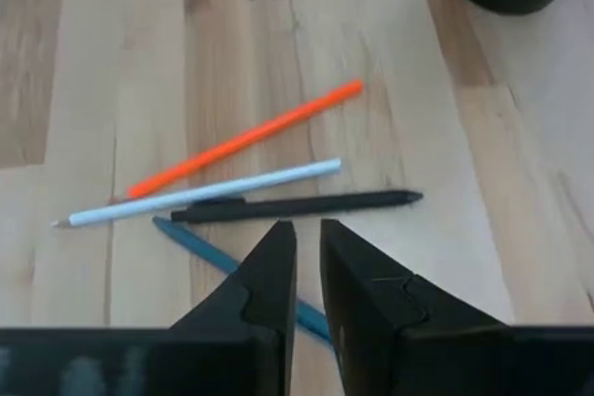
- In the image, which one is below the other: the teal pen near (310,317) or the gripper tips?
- The teal pen near (310,317)
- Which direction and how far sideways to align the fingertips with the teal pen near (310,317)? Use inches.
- 0.5 inches right
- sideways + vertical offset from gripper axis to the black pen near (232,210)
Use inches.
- 1.2 inches left; 2.4 inches down
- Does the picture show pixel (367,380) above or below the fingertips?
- Below
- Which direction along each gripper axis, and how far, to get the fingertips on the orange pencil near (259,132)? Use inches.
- 0.6 inches left; 1.0 inches down; 6.5 inches forward
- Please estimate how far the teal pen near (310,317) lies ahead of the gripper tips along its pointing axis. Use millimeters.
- 92 millimeters
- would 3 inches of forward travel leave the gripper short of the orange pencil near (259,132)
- Yes
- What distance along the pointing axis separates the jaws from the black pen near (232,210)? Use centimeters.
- 13.0 centimeters
